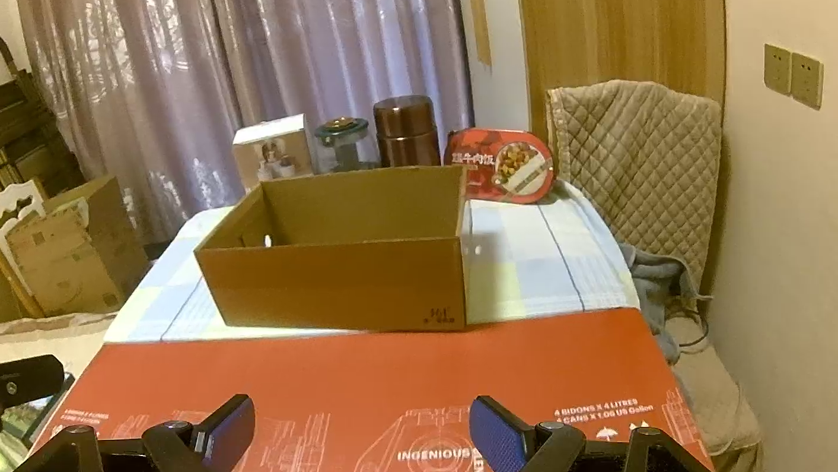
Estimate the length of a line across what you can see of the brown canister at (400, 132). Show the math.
True size ≈ 10.8 cm
Edge pixels: (376, 135), (436, 128)
Size in the image = sqrt((436 - 376)^2 + (135 - 128)^2) = 60 px
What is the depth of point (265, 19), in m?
1.362
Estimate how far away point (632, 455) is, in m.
0.072
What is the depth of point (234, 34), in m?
1.348
